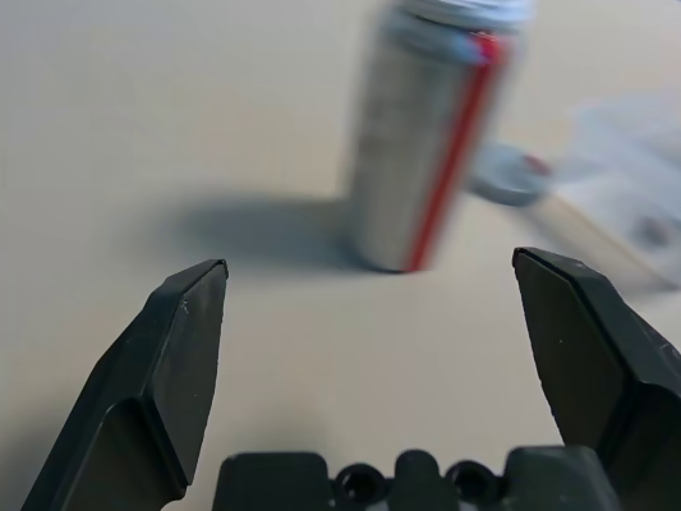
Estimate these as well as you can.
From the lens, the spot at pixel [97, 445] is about 70mm away.
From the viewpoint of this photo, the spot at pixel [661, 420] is 75mm away.
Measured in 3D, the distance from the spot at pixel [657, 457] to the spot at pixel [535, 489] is 29mm.
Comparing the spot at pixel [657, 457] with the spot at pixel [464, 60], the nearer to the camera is the spot at pixel [657, 457].
